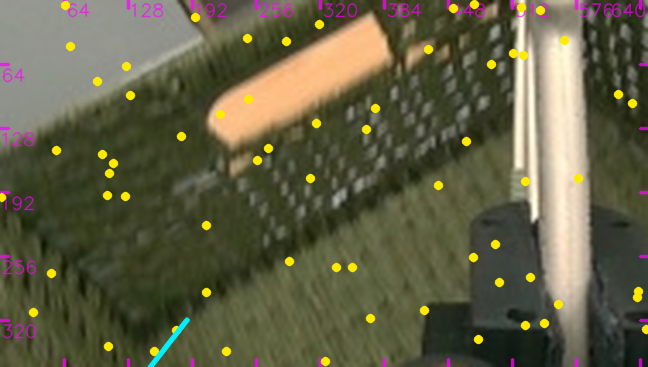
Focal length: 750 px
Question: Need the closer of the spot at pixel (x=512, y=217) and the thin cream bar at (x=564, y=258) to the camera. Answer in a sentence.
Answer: When the spot at pixel (x=512, y=217) and the thin cream bar at (x=564, y=258) are compared by distance to the camera, the closer is the thin cream bar at (x=564, y=258).

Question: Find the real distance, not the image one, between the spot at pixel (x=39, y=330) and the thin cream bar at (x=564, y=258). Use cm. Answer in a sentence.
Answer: Measured point to point, the spot at pixel (x=39, y=330) and the thin cream bar at (x=564, y=258) are 22.5 centimeters apart.

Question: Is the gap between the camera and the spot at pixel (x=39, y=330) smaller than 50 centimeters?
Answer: yes

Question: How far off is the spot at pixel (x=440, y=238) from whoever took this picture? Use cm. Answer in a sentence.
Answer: The spot at pixel (x=440, y=238) lies at roughly 34.1 centimeters from the camera.

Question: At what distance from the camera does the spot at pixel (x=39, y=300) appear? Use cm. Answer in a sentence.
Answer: The camera is separated from the spot at pixel (x=39, y=300) by 28.4 centimeters.

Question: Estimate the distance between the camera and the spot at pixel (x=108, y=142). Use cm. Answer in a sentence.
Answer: The distance between the lens and the spot at pixel (x=108, y=142) is 30.5 centimeters.

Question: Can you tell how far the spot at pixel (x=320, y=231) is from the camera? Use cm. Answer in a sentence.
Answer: The camera is separated from the spot at pixel (x=320, y=231) by 36.7 centimeters.

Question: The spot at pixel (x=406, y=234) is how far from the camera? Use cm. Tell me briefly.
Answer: The depth of the spot at pixel (x=406, y=234) is 34.9 centimeters.

